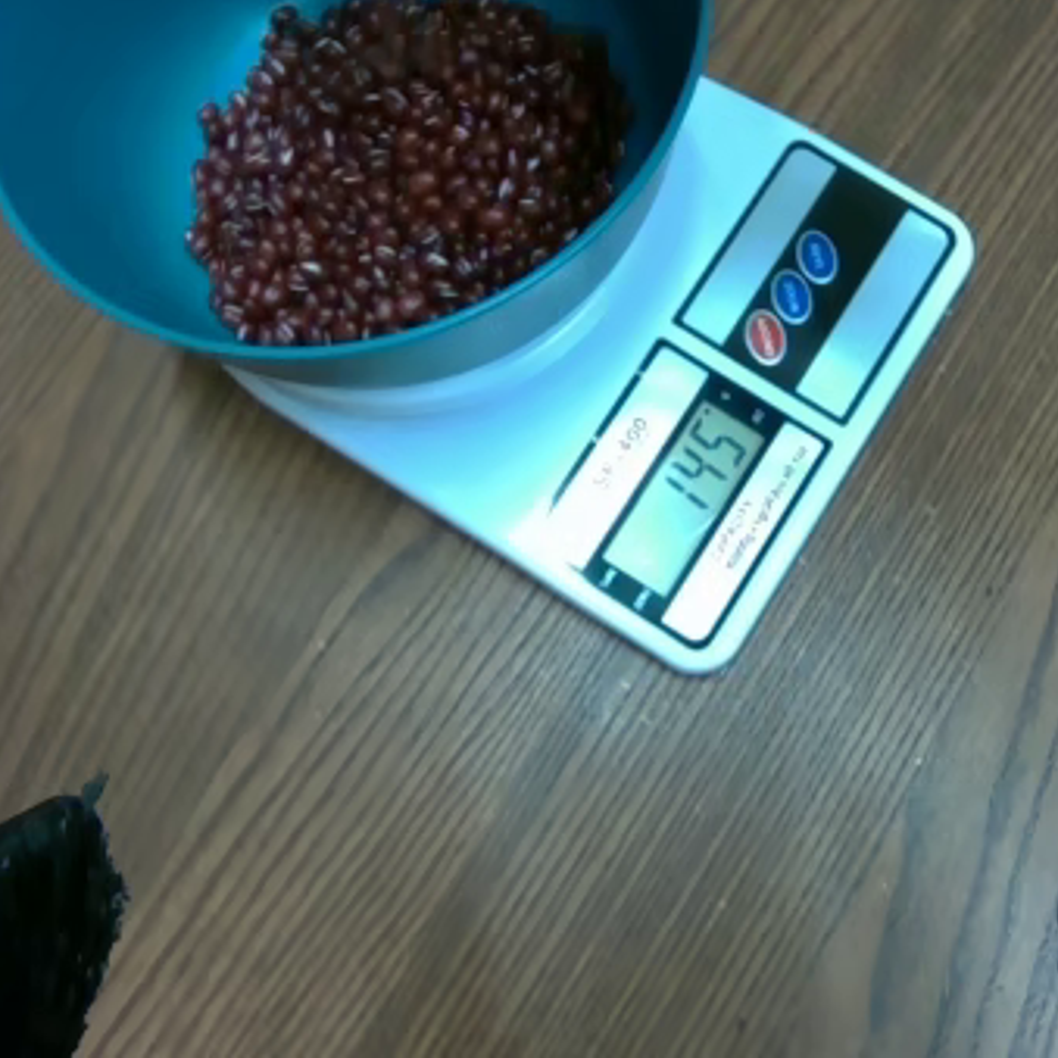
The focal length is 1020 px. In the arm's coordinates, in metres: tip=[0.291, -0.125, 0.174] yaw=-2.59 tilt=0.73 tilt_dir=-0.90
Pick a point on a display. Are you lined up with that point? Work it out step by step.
Display: pixel (681, 500)
Going straight down, the gripper lands at: (676, 811)
Gap right in the image ~ 0.003 m
Gap up in the image ~ 0.081 m
Image right, in the arm's axes = (cos(yaw), sin(yaw)) = (cos(-2.59), sin(-2.59)) = (-0.852, -0.524)
Image up, in the arm's axes = (-sin(yaw), cos(yaw)) = (0.524, -0.852)
Move = gap right * image right + gap up * image up = 0.003 * (-0.852, -0.524) + 0.081 * (0.524, -0.852) = (0.040, -0.071) m
Target = tip + move = (0.291, -0.125) + (0.040, -0.071) = (0.331, -0.196) m
Length of the move = sqrt(0.040**2 + (-0.071)**2) = 0.081 m
Lined up (within 0.02 m)? 0.081 >= 0.02, so no
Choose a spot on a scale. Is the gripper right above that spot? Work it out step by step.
Scale: pixel (631, 454)
Going straight down, the gripper lands at: (676, 811)
Gap right in the image ~ -0.011 m
Gap up in the image ~ 0.093 m
Image right, in the arm's axes = (cos(yaw), sin(yaw)) = (cos(-2.59), sin(-2.59)) = (-0.852, -0.524)
Image up, in the arm's axes = (-sin(yaw), cos(yaw)) = (0.524, -0.852)
Move = gap right * image right + gap up * image up = -0.011 * (-0.852, -0.524) + 0.093 * (0.524, -0.852) = (0.058, -0.073) m
Target = tip + move = (0.291, -0.125) + (0.058, -0.073) = (0.349, -0.198) m
Length of the move = sqrt(0.058**2 + (-0.073)**2) = 0.093 m
Lined up (within 0.02 m)? 0.093 >= 0.02, so no
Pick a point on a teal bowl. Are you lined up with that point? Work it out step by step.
Teal bowl: pixel (120, 29)
Going straight down, the gripper lands at: (676, 811)
Gap right in the image ~ -0.141 m
Gap up in the image ~ 0.194 m
Image right, in the arm's axes = (cos(yaw), sin(yaw)) = (cos(-2.59), sin(-2.59)) = (-0.852, -0.524)
Image up, in the arm's axes = (-sin(yaw), cos(yaw)) = (0.524, -0.852)
Move = gap right * image right + gap up * image up = -0.141 * (-0.852, -0.524) + 0.194 * (0.524, -0.852) = (0.222, -0.091) m
Target = tip + move = (0.291, -0.125) + (0.222, -0.091) = (0.513, -0.216) m
Length of the move = sqrt(0.222**2 + (-0.091)**2) = 0.240 m
Lined up (within 0.02 m)? 0.240 >= 0.02, so no
